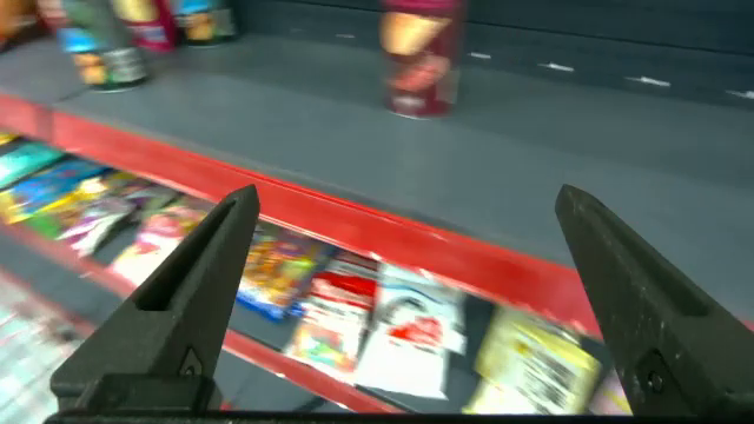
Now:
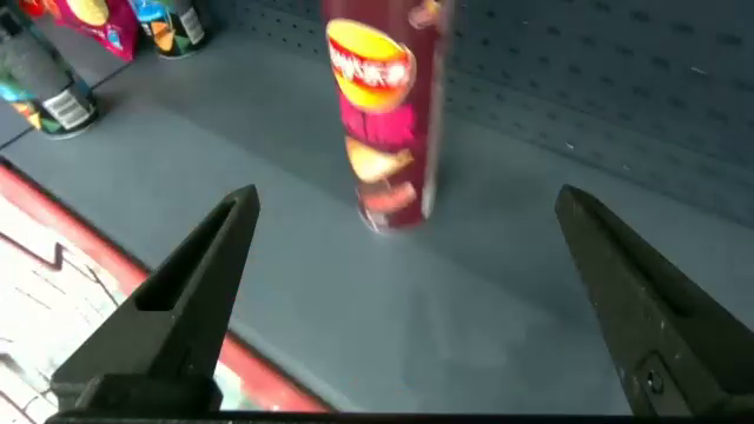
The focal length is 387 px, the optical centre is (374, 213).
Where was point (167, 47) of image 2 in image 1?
[206, 37]
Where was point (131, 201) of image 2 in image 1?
[194, 119]
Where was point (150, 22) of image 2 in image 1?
[193, 14]
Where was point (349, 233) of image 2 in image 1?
[386, 122]
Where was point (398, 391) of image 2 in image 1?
[456, 192]
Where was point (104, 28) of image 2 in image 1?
[151, 23]
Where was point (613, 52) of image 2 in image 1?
out of view
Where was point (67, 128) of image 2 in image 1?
[127, 82]
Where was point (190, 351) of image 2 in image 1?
on the gripper
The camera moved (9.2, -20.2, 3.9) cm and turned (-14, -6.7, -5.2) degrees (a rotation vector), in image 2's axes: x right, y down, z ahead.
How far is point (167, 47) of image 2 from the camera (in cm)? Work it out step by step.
In image 1: (206, 37)
Lens distortion: small
Corrected for the turn = (206, 37) rotated by (14, 6.7, 5.2) degrees = (258, -98)
Disparity in y = -98 - 47 = -145 px
Pixels from centre = -98 - 213 = -311 px
Depth = (focal length * move down - pixels from centre * move ahead) / disparity = (387 * (-20.2) - (-311) * 3.9) / (-145) = (-7817.4 - (-1212.9)) / (-145) = -6604.5 / (-145) = 45.5 cm
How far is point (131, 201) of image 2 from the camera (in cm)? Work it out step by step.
In image 1: (194, 119)
Lens distortion: small
Corrected for the turn = (194, 119) rotated by (14, 6.7, 5.2) degrees = (246, 2)
Disparity in y = 2 - 201 = -199 px
Pixels from centre = 2 - 213 = -211 px
Depth = (focal length * move down - pixels from centre * move ahead) / disparity = (387 * (-20.2) - (-211) * 3.9) / (-199) = (-7817.4 - (-822.9)) / (-199) = -6994.5 / (-199) = 35.1 cm
